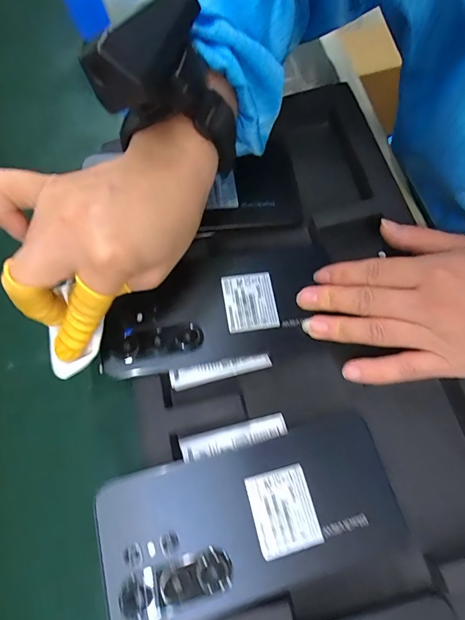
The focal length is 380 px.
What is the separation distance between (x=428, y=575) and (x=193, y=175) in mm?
264

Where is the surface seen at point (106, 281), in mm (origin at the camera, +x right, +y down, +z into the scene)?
(-63, -14, 190)

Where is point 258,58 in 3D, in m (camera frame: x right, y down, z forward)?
(0.016, -0.152, 0.229)

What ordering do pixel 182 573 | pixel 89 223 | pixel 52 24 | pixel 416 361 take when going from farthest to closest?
pixel 52 24, pixel 416 361, pixel 182 573, pixel 89 223

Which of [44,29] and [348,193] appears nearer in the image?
[348,193]

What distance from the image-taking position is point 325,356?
0.266m

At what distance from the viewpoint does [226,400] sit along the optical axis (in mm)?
243

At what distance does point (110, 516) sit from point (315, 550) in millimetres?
116

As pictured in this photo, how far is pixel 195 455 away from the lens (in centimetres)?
25.1

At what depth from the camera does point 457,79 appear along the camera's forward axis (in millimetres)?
208

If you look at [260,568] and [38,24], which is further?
[38,24]

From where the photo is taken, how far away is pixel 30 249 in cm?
18.5

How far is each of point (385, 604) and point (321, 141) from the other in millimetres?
333

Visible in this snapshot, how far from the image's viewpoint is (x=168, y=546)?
0.208 meters

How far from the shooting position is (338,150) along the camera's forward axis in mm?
328

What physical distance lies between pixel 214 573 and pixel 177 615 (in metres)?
0.026

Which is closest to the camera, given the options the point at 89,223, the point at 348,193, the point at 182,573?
the point at 89,223

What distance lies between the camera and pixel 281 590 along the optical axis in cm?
20.5

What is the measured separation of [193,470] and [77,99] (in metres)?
0.391

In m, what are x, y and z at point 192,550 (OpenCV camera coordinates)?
(-0.022, 0.131, 0.207)

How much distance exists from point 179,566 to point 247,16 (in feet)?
1.038

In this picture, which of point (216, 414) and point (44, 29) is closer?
point (216, 414)

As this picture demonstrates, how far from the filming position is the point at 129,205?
7.50 inches
